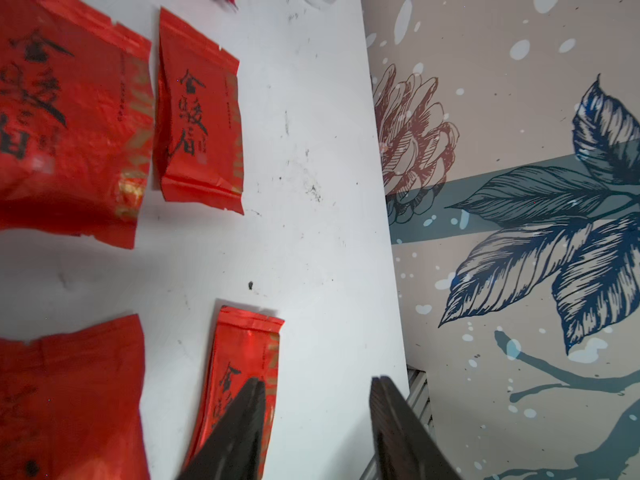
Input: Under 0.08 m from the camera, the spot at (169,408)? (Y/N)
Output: N
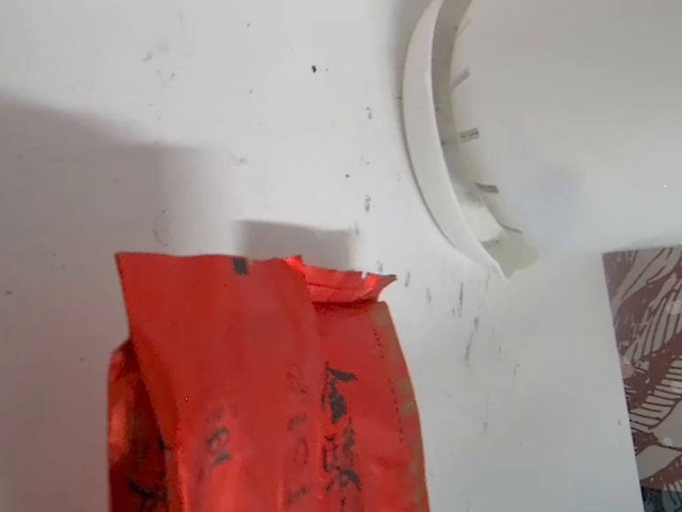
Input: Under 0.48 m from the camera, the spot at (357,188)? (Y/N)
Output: Y
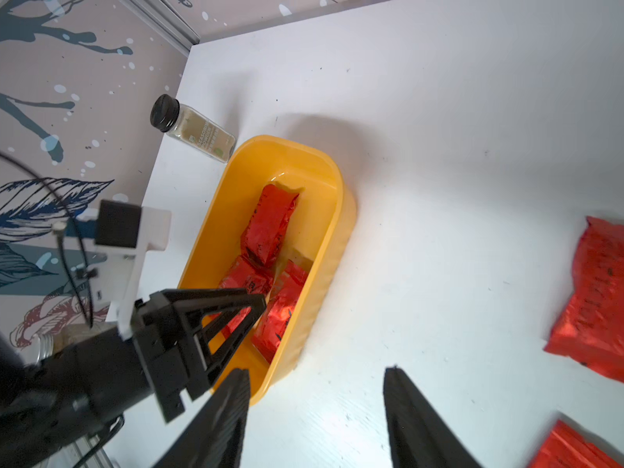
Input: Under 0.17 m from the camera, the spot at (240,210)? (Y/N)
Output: N
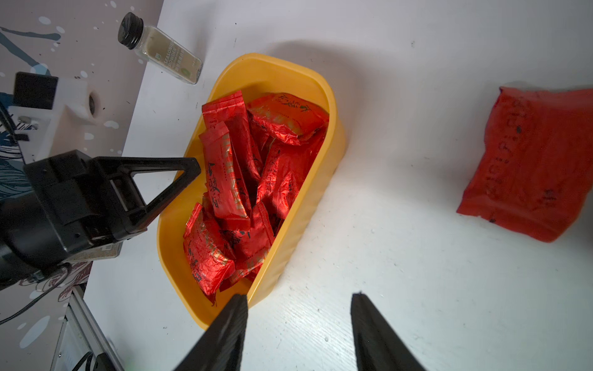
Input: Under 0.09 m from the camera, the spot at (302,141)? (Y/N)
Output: N
